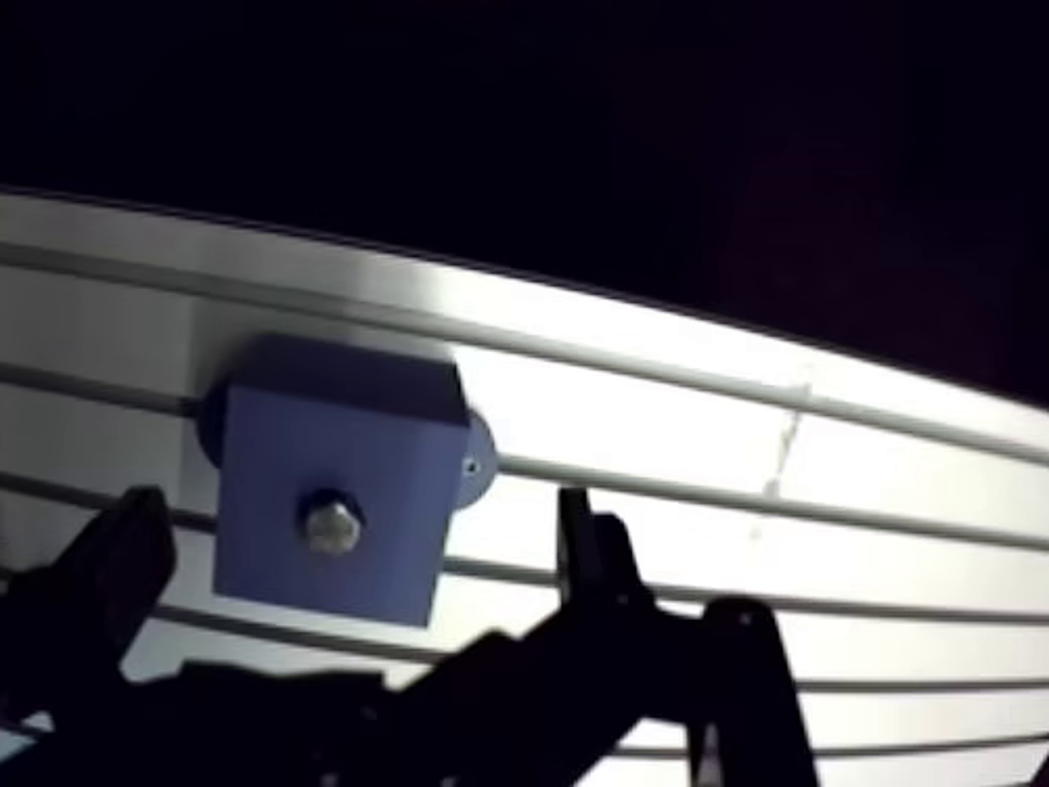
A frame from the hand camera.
For the log: distance between the blue block seen at (346, 413) and the metal bolt seen at (331, 524)?

about 3.4 centimeters

The blue block seen at (346, 413): how wide?

about 7.4 centimeters

If I'm looking through this camera, how far away is the blue block seen at (346, 413)?

about 23.7 centimeters

I want to know how far the metal bolt seen at (331, 524) is from the camera.

about 24.0 centimeters

